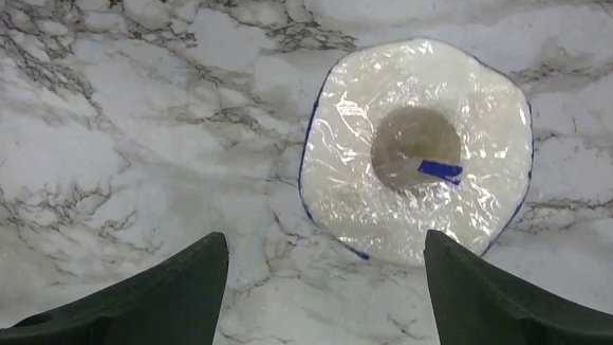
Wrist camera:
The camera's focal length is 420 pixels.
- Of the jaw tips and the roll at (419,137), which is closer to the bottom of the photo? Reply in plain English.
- The jaw tips are nearer the bottom of the photo than the roll at (419,137).
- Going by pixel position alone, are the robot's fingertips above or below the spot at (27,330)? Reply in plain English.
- The robot's fingertips appear above the spot at (27,330) in the 2D image.
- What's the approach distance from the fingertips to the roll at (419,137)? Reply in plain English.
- Something like 58 mm.
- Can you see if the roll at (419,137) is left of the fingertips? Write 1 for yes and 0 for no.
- 0
